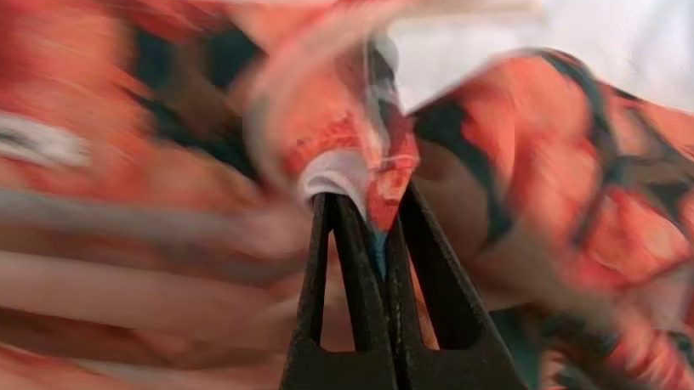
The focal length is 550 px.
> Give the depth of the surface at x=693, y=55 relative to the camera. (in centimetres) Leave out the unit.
32
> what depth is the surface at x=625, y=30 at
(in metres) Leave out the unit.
0.35
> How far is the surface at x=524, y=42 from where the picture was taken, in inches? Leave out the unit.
15
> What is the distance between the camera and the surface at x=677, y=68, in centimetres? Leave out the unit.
33
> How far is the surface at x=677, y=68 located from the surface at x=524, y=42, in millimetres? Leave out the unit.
96
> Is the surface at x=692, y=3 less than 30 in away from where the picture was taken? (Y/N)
Y
